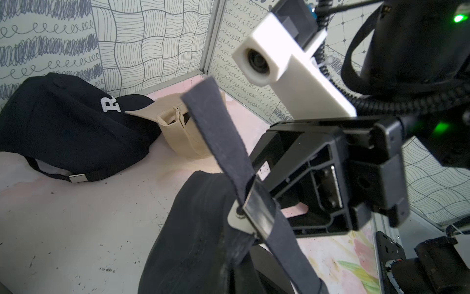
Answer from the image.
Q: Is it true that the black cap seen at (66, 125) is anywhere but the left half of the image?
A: no
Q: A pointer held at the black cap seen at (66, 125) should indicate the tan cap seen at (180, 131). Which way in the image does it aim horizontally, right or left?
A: right
